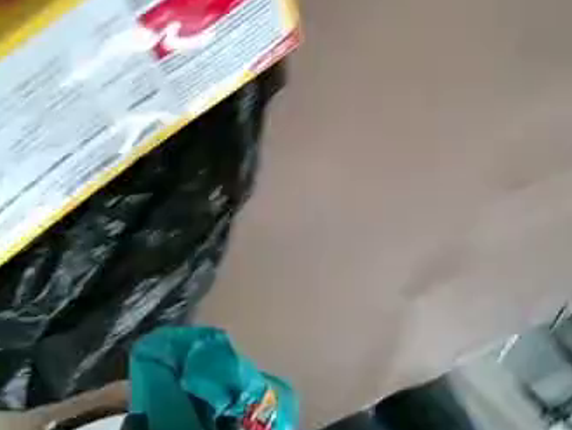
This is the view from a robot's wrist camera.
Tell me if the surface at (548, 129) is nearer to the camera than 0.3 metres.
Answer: no
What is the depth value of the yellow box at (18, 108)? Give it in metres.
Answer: 0.227 metres
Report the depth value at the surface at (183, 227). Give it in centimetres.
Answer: 35.7 centimetres
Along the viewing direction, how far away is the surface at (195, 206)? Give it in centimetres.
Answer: 35.5 centimetres
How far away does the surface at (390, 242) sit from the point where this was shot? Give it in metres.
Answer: 0.623 metres
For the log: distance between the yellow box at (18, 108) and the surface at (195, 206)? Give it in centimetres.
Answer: 14.0 centimetres
